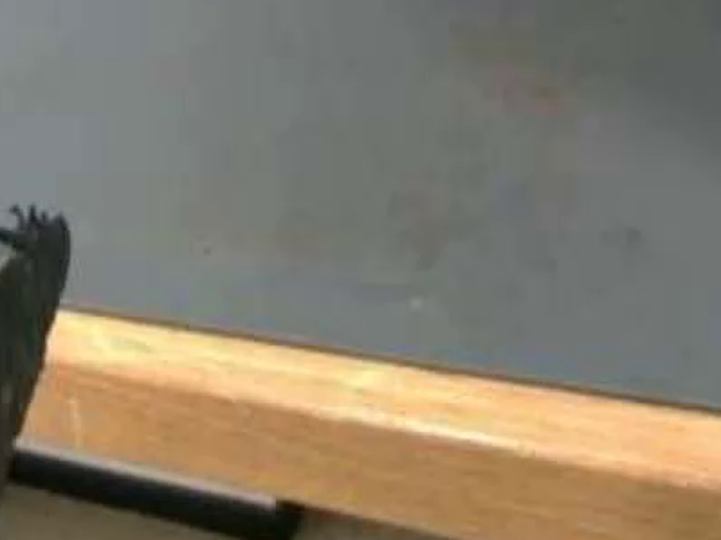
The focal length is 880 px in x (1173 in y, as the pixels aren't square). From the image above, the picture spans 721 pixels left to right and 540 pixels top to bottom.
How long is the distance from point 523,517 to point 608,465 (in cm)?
2.5

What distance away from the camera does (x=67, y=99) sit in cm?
36.9

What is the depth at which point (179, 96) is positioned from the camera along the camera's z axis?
36.1cm

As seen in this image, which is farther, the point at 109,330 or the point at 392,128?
the point at 392,128

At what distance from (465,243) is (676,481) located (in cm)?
8.6

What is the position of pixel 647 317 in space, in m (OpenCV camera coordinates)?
(0.079, 0.009, 0.241)

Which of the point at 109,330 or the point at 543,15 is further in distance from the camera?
the point at 543,15

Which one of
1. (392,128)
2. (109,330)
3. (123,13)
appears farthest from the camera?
(123,13)

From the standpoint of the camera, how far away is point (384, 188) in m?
0.30

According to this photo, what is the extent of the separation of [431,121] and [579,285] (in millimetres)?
93

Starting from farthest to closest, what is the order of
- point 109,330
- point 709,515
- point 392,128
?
point 392,128 → point 109,330 → point 709,515

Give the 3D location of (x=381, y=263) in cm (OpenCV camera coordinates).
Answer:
(0.6, -0.2, 26.9)

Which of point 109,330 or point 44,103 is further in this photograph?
point 44,103

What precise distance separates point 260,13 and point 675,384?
0.26 metres

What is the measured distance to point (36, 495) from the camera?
4.588 feet

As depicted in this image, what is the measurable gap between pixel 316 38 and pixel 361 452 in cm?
19.1

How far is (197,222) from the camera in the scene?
0.29 m

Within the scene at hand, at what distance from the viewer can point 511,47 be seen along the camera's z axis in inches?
14.37

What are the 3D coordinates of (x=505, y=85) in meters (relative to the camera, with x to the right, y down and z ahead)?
(0.056, -0.054, 0.341)

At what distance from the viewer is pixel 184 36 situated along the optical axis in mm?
405

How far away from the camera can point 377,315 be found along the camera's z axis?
0.25 metres

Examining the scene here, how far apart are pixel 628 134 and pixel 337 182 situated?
10.2 centimetres

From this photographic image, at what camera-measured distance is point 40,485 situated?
4.616 feet
